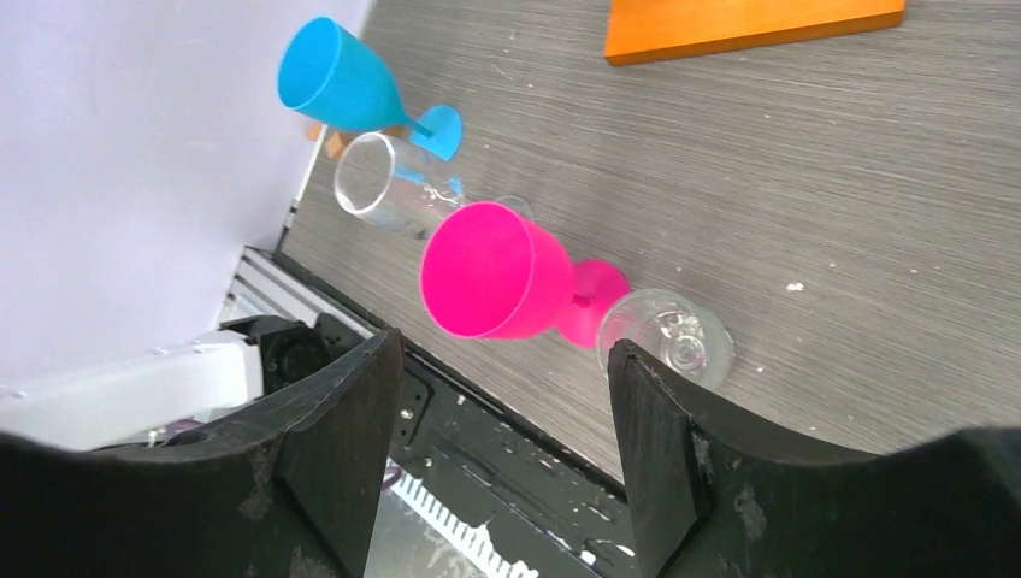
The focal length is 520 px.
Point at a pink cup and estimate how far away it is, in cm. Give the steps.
Location: (497, 270)
Endpoints: (420, 270), (573, 270)
Apparent size = 573 − 420 = 153 px
Physical size ≈ 9.7 cm
Distance from the camera = focal length × physical size ÷ apparent size = 520 × 9.7 ÷ 153 = 33.0 cm
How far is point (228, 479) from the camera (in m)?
0.060
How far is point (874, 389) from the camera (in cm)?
33.2
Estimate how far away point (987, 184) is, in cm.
31.5
